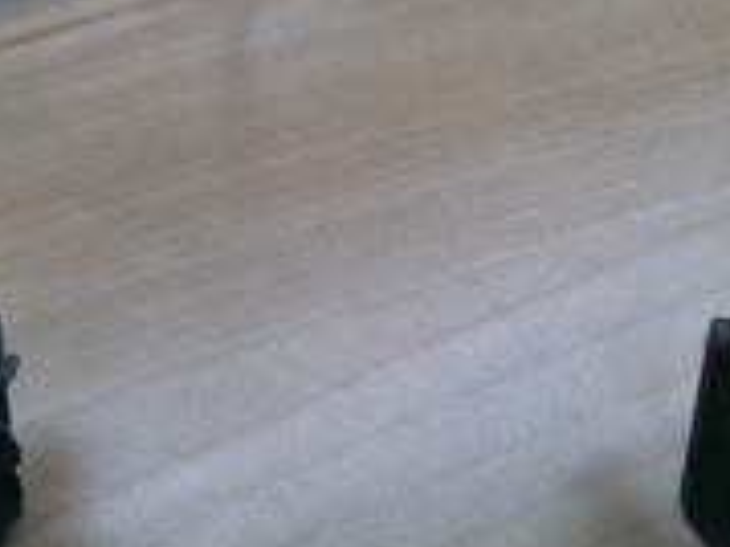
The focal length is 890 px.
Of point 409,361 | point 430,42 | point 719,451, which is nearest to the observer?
point 719,451

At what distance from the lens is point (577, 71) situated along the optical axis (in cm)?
14.1

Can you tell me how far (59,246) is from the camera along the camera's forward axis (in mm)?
116

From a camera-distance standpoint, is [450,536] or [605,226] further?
[605,226]

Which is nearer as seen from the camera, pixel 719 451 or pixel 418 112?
pixel 719 451

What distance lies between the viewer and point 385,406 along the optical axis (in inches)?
4.36

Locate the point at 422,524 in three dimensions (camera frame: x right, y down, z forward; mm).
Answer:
(7, 30, 104)

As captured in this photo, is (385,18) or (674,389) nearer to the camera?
(674,389)

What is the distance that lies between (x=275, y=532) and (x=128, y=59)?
0.244 ft

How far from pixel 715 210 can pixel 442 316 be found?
0.141ft

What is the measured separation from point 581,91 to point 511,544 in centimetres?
7.0

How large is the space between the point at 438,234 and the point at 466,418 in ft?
0.09

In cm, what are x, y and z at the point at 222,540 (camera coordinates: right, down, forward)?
(-1.7, 3.1, 10.0)

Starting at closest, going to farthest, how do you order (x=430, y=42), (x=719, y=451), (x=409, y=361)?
(x=719, y=451) < (x=409, y=361) < (x=430, y=42)

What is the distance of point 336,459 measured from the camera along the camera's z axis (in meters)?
0.11

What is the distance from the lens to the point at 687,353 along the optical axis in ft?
0.39

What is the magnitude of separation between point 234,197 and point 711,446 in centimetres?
6.8

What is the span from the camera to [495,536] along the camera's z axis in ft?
0.34

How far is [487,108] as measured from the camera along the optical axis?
13.5 cm

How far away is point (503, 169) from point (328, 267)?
1.18 inches

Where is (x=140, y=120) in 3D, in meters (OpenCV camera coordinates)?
(-0.033, -0.022, 0.128)

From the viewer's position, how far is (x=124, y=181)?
0.402 ft

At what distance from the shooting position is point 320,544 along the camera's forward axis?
101 millimetres
